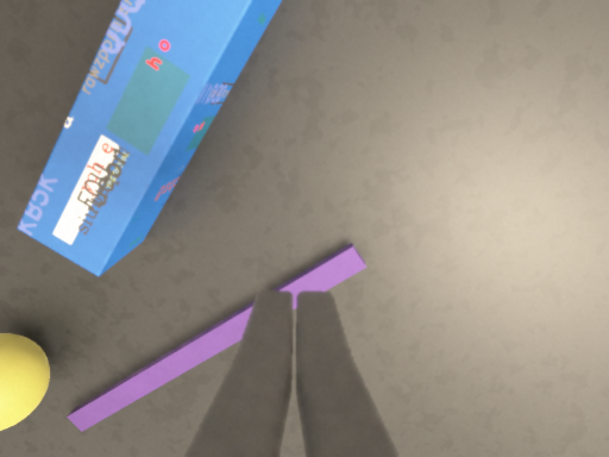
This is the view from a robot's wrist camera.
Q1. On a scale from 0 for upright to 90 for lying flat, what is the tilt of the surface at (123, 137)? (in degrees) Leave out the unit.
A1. 90

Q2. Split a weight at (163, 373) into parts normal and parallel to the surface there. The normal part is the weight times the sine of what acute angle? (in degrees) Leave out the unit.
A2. 90

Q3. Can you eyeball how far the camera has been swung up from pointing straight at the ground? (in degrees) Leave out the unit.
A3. 18

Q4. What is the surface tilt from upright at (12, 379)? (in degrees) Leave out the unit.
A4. 25

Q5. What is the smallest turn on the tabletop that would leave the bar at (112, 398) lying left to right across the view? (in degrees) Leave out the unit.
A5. 34

